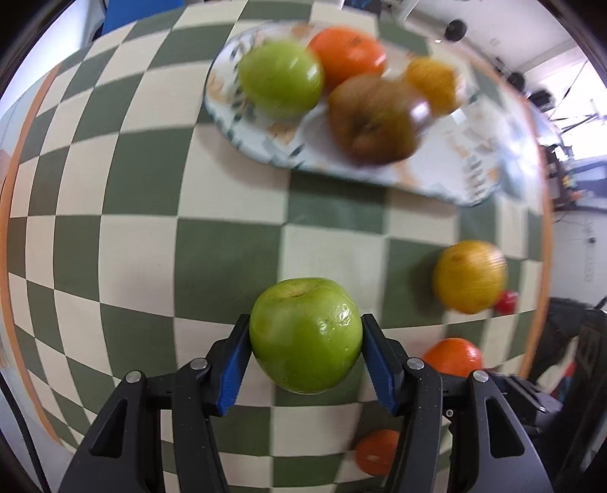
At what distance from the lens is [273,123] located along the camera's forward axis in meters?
0.14

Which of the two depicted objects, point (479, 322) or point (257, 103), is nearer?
point (257, 103)

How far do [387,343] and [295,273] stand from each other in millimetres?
92

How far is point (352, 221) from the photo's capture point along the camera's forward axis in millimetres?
167

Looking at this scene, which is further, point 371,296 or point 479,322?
point 479,322

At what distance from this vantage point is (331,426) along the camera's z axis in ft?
0.57

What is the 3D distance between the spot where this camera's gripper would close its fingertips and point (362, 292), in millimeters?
59

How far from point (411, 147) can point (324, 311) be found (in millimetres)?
115

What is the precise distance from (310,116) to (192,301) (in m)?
0.16

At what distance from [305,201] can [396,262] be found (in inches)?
3.36

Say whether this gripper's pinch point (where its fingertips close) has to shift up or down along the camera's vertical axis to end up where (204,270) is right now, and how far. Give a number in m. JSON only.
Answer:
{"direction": "up", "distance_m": 0.025}

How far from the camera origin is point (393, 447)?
14.2 centimetres

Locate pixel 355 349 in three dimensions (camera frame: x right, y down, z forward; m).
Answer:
(0.021, 0.039, 0.090)

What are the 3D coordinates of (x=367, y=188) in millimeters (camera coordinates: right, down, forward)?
(47, -52, 168)

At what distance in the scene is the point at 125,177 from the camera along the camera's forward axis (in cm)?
13.6

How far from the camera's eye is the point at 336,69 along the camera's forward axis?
0.412ft

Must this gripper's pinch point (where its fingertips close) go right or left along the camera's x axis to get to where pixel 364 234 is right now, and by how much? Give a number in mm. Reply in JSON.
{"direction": "right", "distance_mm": 44}

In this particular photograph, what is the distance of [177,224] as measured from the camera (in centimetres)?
14.6

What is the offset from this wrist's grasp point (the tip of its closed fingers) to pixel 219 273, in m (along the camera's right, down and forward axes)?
(-0.060, -0.023, 0.022)

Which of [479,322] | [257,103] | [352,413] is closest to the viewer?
[257,103]

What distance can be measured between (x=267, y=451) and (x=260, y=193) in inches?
9.20

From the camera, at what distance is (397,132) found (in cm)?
11.5

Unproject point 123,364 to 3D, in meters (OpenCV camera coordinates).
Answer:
(-0.159, 0.094, 0.140)

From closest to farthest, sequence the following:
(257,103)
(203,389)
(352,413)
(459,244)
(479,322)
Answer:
(203,389) < (257,103) < (459,244) < (352,413) < (479,322)

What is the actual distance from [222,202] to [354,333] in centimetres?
12.1

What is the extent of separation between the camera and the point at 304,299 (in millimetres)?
85

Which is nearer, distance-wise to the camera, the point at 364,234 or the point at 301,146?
the point at 301,146
